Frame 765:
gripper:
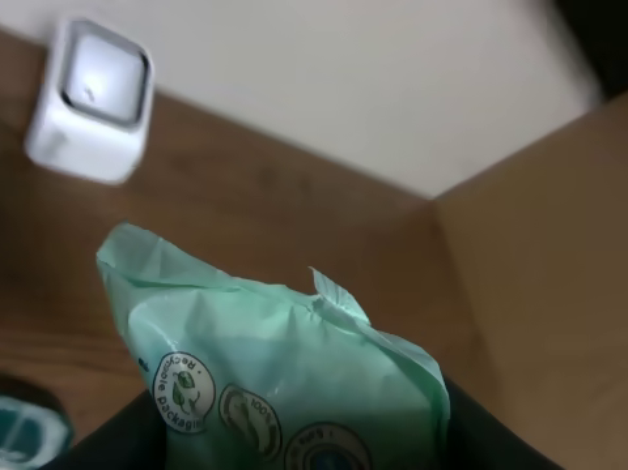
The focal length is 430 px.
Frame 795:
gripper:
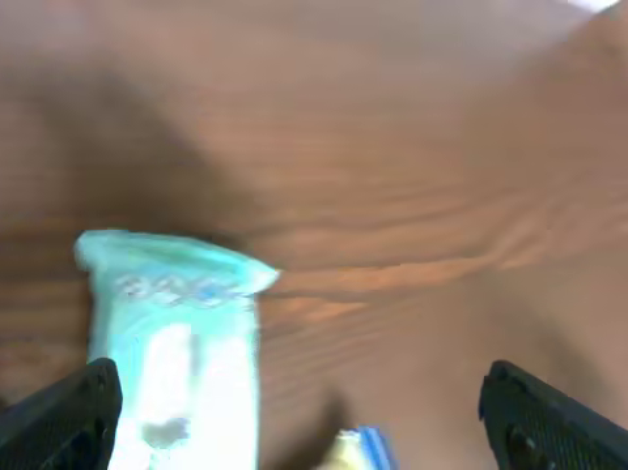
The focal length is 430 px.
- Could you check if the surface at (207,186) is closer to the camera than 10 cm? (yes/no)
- no
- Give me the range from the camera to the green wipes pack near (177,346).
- 15.4 cm
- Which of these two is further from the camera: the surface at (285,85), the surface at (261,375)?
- the surface at (285,85)
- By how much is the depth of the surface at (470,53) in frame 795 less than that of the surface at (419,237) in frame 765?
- 52.6 cm
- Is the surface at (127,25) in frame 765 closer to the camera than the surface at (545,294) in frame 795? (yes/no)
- no
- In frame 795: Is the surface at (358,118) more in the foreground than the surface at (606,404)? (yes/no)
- yes
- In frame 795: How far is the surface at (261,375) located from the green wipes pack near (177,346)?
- 5.6 cm
